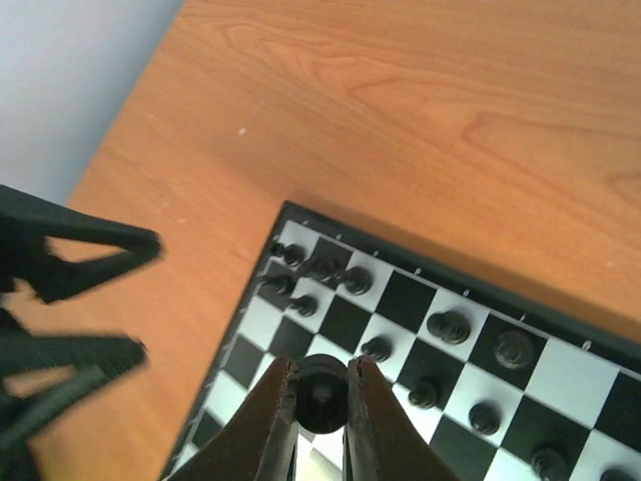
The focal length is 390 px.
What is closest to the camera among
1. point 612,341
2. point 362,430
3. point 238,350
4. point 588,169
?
point 362,430

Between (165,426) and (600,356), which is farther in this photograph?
(165,426)

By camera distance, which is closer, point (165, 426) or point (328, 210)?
point (328, 210)

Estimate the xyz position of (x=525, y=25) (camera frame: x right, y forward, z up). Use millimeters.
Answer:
(141, 266, 146)

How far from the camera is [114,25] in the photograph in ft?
1.646

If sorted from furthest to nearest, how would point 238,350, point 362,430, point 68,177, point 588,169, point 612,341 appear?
point 68,177 → point 238,350 → point 588,169 → point 612,341 → point 362,430

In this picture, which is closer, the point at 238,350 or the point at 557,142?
the point at 557,142

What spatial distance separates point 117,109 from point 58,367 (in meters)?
0.521

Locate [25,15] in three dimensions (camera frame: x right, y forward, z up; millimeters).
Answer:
(-334, 441, 253)

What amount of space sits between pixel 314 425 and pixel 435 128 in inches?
9.73

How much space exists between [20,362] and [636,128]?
310 millimetres

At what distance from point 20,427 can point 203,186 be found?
10.88 inches

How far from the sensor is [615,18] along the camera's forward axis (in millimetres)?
239

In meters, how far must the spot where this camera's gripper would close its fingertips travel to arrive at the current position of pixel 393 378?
0.159

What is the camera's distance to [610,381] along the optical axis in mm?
188

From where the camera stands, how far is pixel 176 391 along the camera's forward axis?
34.6cm

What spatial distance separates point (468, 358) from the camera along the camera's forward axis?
0.725 ft

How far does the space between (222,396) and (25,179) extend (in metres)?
0.440

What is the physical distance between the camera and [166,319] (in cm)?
37.3

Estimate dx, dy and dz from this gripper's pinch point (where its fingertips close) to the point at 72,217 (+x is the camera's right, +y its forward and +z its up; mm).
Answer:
(-115, 83, 42)

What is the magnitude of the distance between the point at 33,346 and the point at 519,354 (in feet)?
0.715

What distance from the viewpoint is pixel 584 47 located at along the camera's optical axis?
0.244 m

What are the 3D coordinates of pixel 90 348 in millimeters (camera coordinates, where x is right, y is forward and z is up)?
(-80, 136, -38)

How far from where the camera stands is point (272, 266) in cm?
30.6

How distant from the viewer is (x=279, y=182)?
1.126 ft

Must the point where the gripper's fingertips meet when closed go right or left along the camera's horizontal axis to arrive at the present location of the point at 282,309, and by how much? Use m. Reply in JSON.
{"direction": "left", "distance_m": 0.029}

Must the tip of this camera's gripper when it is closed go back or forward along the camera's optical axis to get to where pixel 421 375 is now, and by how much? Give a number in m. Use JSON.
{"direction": "forward", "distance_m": 0.136}
